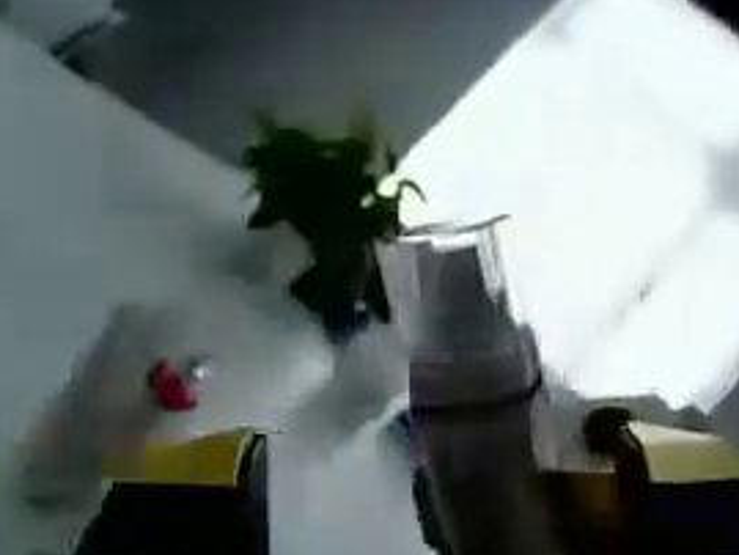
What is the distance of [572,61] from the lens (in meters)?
2.438

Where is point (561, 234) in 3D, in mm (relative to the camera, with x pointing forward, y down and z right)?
(2362, -168, 810)

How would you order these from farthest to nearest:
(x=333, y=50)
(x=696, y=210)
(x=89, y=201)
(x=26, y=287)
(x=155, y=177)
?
(x=333, y=50)
(x=696, y=210)
(x=155, y=177)
(x=89, y=201)
(x=26, y=287)

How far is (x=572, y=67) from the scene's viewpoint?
2.436 meters

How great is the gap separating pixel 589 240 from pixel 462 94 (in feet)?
2.914

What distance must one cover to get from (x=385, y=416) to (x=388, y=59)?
6.907ft

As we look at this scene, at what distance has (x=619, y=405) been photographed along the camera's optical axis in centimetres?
25.4

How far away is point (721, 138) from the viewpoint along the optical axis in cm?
218.1

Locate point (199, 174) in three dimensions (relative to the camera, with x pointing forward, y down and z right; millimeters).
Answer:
(1388, -245, -426)

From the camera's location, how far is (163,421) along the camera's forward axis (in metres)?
0.363

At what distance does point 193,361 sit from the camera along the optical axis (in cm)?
36.5

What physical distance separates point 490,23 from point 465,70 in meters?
0.281

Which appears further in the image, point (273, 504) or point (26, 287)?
point (273, 504)

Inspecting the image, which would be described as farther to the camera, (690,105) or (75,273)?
(690,105)

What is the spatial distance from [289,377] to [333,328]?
39.5cm

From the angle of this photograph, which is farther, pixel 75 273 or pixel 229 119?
pixel 229 119

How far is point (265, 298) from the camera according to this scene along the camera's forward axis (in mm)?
1077

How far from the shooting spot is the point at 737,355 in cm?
205.2

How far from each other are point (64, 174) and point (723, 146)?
2.486m

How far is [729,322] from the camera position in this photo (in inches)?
82.03

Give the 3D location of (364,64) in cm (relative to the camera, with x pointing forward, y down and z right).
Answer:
(272.2, -103.8, -3.6)

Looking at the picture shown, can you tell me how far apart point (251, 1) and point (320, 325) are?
2417mm

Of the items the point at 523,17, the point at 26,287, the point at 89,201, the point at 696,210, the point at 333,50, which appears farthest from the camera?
the point at 333,50
